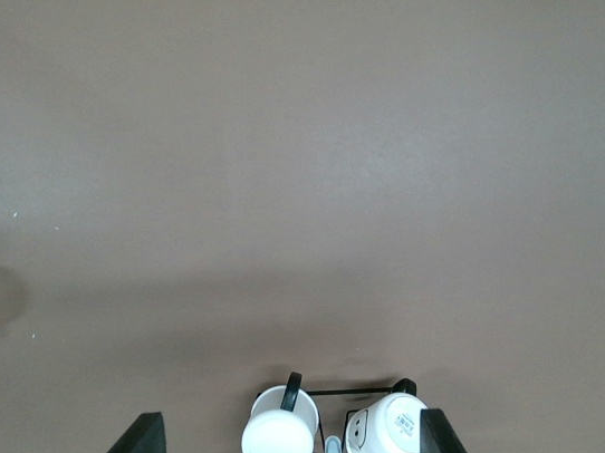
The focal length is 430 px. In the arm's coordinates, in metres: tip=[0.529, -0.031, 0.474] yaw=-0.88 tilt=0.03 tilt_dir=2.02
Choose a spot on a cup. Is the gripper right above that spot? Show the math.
Cup: at (280, 431)
Going straight down, the gripper lands at: (320, 265)
Error right in the picture ≈ -0.045 m
Error up in the picture ≈ -0.178 m
Picture right, in the arm's axes = (cos(yaw), sin(yaw)) = (cos(-0.88), sin(-0.88)) = (0.637, -0.771)
Picture up, in the arm's axes = (-sin(yaw), cos(yaw)) = (0.771, 0.637)
Move = error right × picture right + error up × picture up = -0.045 × (0.637, -0.771) + (-0.178) × (0.771, 0.637) = (-0.166, -0.079) m
New position = tip + move = (0.529, -0.031) + (-0.166, -0.079) = (0.363, -0.110) m
Distance to move = √((-0.166)² + (-0.079)²) = 0.184 m
Lined up (within 0.02 m)? 0.184 ≥ 0.02, so no
